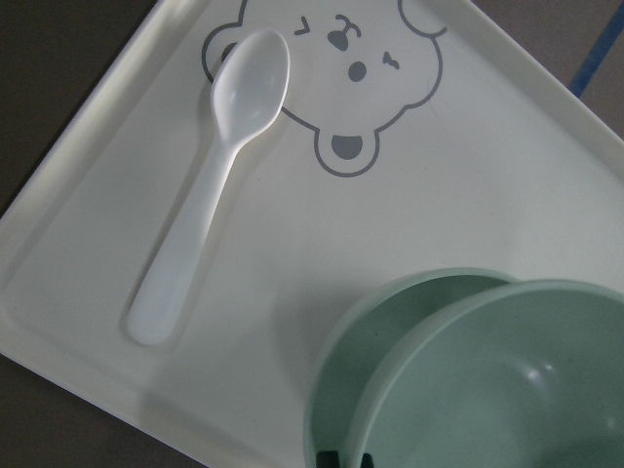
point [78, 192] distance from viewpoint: 21.3 centimetres
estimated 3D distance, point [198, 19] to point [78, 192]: 10.0 centimetres
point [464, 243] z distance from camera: 25.2 centimetres
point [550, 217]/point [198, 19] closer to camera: Point [198, 19]
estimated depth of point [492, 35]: 24.1 centimetres
